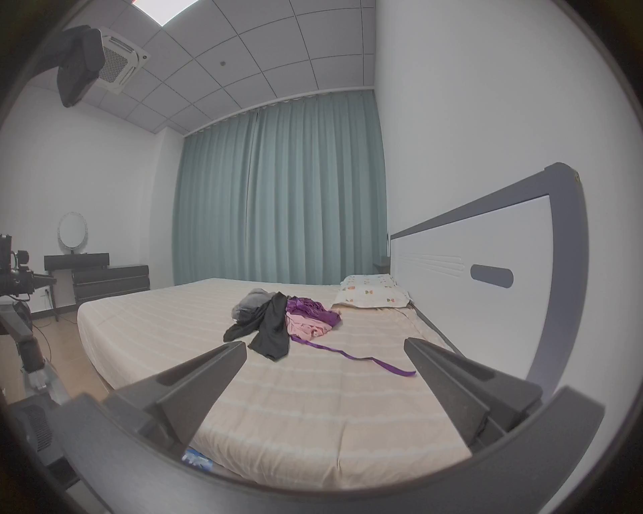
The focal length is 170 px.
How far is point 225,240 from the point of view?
217.7cm

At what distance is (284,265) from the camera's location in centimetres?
202.8

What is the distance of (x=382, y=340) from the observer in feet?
1.894

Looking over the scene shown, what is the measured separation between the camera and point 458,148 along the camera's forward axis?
39.0 centimetres

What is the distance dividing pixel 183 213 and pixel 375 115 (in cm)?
316.6

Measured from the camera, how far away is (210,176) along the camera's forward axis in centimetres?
219.8

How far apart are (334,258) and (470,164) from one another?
1.613m

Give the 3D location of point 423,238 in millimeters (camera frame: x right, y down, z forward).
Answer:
(486, -92, 750)

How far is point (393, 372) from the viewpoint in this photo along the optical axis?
1.291 ft

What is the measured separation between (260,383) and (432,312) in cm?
66.7

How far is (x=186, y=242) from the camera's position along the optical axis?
7.666 feet

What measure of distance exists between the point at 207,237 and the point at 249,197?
87.4cm

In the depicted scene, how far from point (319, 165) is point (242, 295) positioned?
1.629 meters

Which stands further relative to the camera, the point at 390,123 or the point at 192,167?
the point at 192,167

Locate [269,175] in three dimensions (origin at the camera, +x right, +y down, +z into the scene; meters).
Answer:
(-0.652, -1.026, 2.016)

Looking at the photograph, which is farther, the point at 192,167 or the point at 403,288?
the point at 192,167

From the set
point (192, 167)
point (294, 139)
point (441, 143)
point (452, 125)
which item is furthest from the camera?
point (192, 167)

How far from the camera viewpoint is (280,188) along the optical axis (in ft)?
6.554

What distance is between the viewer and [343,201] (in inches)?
73.77

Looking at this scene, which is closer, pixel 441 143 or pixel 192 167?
pixel 441 143

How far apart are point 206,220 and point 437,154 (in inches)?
106.97

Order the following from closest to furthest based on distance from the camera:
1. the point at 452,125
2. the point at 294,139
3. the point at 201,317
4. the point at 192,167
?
the point at 452,125
the point at 201,317
the point at 294,139
the point at 192,167

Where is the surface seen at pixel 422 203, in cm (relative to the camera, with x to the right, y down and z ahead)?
(50.0, -26.2, 75.7)
